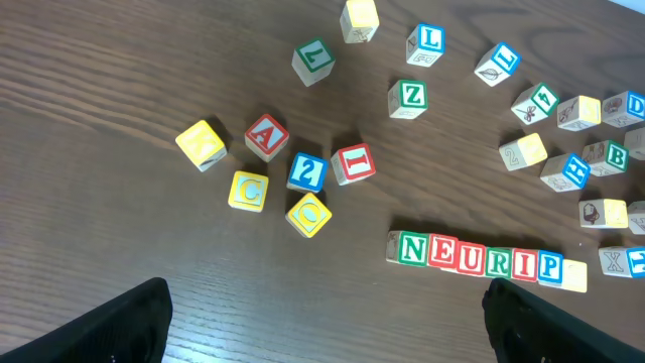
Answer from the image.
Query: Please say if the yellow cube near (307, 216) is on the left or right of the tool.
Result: left
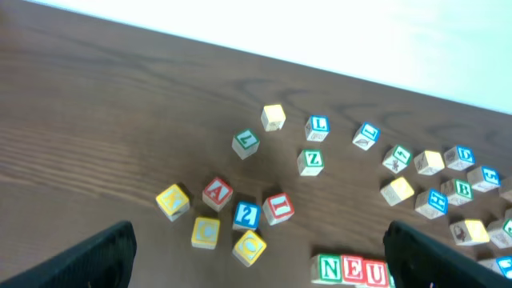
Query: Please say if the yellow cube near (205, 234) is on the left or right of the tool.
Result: left
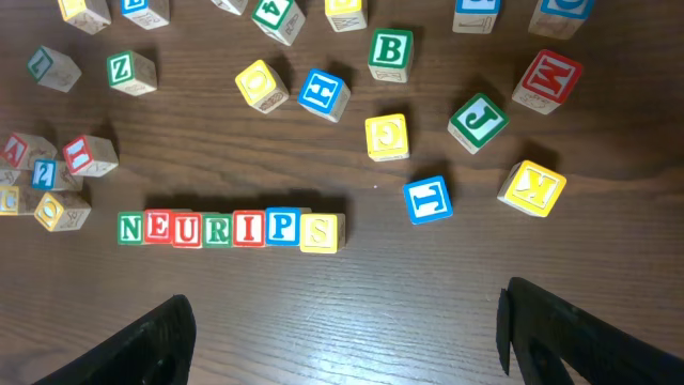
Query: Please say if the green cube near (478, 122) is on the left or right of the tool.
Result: right
